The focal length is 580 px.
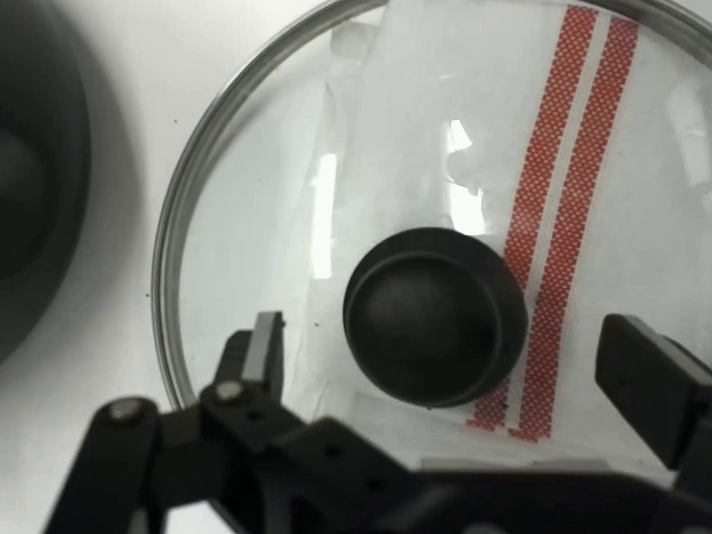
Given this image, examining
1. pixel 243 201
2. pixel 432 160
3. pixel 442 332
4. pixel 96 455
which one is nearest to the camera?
pixel 96 455

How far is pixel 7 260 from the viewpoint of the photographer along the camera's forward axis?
0.20 metres

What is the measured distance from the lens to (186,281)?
10.24 inches

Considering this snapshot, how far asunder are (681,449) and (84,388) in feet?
0.80

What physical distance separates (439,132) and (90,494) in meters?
0.15

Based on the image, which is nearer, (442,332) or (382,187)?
(442,332)

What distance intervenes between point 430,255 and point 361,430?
0.238ft

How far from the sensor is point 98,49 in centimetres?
26.7

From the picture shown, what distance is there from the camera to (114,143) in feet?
0.87

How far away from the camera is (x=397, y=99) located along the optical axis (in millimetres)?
198

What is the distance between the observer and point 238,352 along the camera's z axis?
0.451 ft

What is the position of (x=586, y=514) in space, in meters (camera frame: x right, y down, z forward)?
(0.035, 0.037, 0.089)

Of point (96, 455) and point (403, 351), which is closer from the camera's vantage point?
point (96, 455)

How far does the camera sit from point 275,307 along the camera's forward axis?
25.1 cm

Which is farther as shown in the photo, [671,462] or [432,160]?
[432,160]

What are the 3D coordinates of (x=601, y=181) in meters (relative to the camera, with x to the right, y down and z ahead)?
(0.081, -0.028, 0.194)

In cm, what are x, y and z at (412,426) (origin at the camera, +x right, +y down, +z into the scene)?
(2.0, 5.6, 20.4)

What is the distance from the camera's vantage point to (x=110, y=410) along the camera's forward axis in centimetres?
10.4

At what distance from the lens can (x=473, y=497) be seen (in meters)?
0.08

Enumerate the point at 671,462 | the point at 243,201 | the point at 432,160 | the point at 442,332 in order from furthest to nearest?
the point at 243,201 > the point at 432,160 > the point at 442,332 > the point at 671,462

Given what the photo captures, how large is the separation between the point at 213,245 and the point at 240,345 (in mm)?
127

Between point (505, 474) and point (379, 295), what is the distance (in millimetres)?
89

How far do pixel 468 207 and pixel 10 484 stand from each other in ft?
0.84
